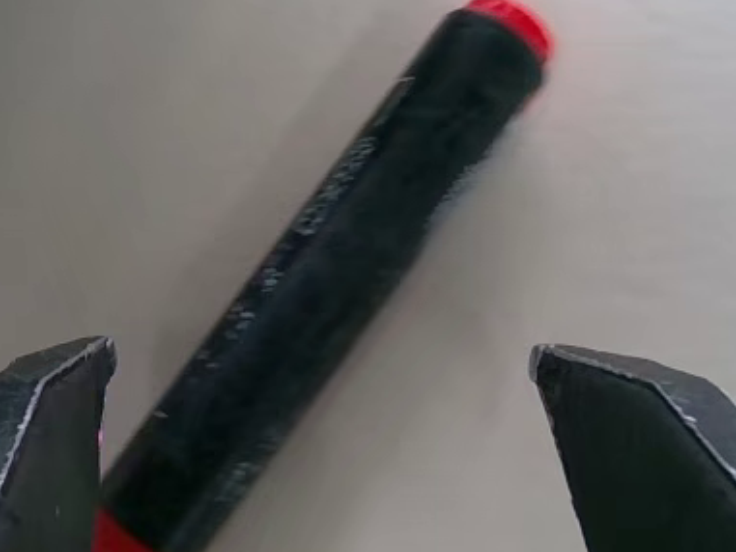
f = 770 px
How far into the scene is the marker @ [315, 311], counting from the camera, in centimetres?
Somewhere near 11.5 cm.

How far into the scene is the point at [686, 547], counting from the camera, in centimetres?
Somewhere near 7.4 cm.

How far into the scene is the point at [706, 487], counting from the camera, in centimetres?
Somewhere near 7.1 cm.

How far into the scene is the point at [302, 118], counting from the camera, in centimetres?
Somewhere near 13.1 cm.

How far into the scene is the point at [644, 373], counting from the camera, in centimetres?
Somewhere near 8.6 cm.

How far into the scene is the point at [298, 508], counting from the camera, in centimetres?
Somewhere near 12.2 cm.

